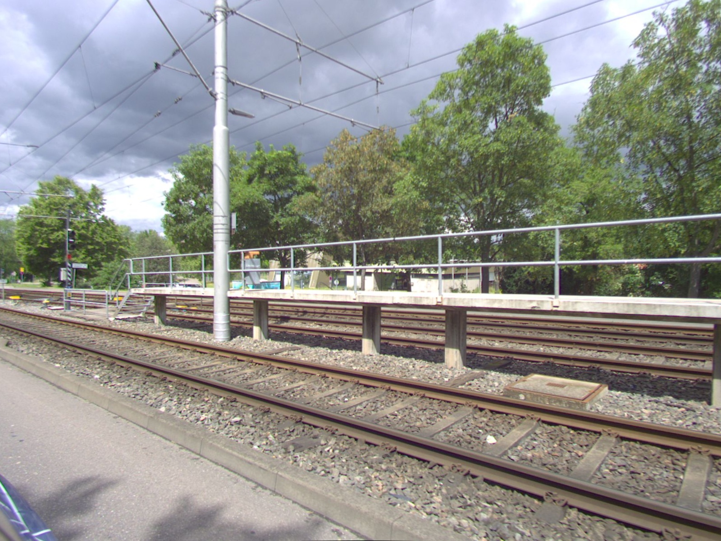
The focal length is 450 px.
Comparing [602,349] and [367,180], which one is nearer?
[602,349]

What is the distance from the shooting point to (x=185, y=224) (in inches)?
1350

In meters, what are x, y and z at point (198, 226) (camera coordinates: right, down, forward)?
(-10.98, -2.92, 30.58)

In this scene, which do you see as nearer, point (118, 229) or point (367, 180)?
point (367, 180)

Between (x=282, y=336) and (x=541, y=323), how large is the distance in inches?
262

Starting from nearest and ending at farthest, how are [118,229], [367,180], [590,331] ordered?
[590,331] → [367,180] → [118,229]

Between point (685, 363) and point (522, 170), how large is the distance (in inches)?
514

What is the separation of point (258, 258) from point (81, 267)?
176 ft

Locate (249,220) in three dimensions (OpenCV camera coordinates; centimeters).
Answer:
(-749, -331, 3043)

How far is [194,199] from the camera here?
34.1 metres

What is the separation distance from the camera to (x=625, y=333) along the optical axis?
919 centimetres

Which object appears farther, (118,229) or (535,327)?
(118,229)

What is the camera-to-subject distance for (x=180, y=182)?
102 ft

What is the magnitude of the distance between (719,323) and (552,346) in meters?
3.76

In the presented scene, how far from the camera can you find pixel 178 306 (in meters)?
18.8

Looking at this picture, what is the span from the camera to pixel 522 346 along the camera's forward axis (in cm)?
857

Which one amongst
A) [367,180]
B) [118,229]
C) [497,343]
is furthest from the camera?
[118,229]

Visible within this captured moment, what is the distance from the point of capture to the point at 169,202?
3137 cm

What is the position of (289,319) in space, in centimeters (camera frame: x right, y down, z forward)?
(-213, 145, 1360)

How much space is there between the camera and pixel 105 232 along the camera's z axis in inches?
2491

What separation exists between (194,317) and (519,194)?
506 inches

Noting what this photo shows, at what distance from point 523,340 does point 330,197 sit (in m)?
14.6

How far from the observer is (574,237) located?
18482 millimetres
